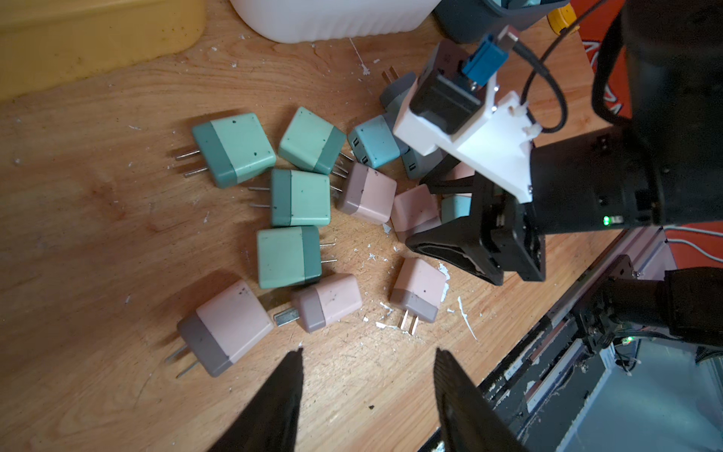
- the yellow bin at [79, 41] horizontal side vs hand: left
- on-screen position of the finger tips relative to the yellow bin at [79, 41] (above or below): below
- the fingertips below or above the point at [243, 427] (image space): above
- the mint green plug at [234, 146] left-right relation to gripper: left
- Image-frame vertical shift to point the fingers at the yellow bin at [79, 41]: up
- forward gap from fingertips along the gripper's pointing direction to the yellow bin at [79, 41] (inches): 4.2
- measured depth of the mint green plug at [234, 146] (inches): 7.2
